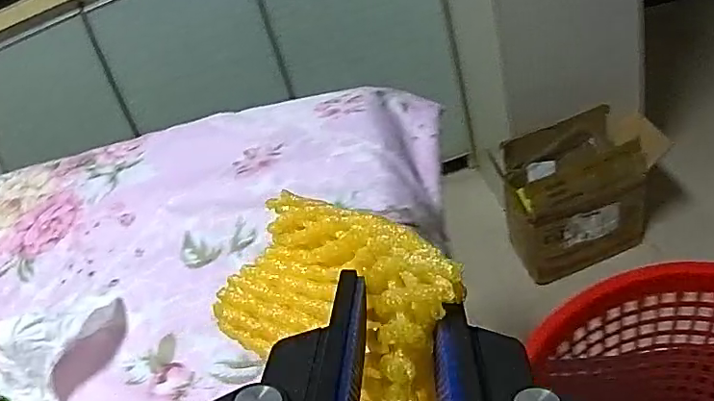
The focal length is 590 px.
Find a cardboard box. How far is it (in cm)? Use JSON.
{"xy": [576, 177], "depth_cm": 104.6}
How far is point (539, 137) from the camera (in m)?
1.159
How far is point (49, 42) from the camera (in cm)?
107.1
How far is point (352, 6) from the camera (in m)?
1.219
